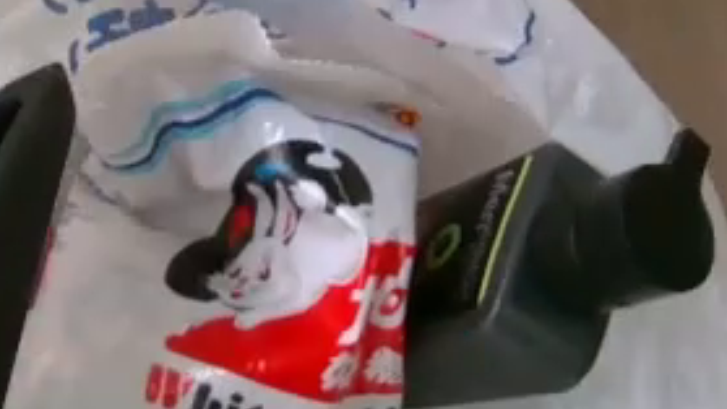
| 3D dist the spot at (673, 277) to the bottle seen at (551, 277) | 0.030 m. |
| 3D dist the spot at (269, 394) to the candy packet seen at (261, 313) | 0.021 m. |
| 3D dist the spot at (248, 194) to the spot at (394, 181) | 0.041 m. |
| 3D dist the spot at (347, 363) to the spot at (316, 201) | 0.043 m. |
| the spot at (530, 282) distance from lens | 0.223 m. |
| the bottle seen at (551, 277) camera distance | 0.222 m. |
| the spot at (347, 363) z distance from camera | 0.225 m. |
